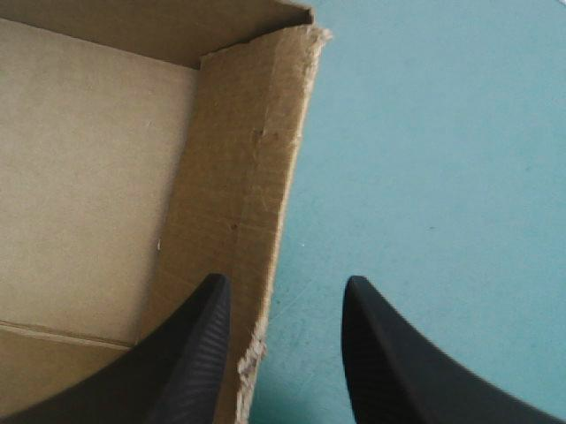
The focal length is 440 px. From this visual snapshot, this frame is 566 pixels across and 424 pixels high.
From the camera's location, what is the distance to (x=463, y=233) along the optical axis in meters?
0.31

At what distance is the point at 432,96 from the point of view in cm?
31.7

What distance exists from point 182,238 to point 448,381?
0.619 ft

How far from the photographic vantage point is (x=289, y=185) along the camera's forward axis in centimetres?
18.1

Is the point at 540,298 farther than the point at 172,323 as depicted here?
Yes

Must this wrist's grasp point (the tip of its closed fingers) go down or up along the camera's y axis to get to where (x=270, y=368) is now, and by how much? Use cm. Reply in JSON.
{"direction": "down", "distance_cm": 7.9}

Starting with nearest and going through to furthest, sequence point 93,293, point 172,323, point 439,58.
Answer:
point 172,323 < point 93,293 < point 439,58

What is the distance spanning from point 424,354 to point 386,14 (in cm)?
28.8

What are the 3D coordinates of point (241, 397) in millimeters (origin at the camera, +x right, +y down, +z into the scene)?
(-16, 81, 173)

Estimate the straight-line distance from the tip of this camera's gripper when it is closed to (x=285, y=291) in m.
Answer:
0.16

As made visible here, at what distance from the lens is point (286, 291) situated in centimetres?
28.1

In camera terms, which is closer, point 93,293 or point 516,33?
point 93,293

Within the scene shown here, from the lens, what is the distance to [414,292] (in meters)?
0.30

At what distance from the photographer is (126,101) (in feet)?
0.90

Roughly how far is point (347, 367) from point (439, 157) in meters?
0.23

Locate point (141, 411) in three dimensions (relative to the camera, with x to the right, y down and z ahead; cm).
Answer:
(-1.9, 3.0, 6.0)

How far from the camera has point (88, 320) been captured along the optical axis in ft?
0.84

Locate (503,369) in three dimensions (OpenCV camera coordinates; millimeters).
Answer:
(152, 122, 302)

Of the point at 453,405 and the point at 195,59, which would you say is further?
the point at 195,59

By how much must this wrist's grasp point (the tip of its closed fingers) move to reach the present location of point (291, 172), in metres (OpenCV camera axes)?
(0.003, -0.040, 0.060)

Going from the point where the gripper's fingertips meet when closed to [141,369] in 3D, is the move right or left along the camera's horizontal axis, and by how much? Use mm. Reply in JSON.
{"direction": "left", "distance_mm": 25}

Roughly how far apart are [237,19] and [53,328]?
200 mm

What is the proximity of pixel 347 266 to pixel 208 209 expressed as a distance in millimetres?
112

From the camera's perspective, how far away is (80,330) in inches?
10.09

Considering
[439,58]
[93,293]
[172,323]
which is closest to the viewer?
[172,323]

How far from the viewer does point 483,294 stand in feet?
1.00

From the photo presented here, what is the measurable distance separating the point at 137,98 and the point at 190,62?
0.133ft
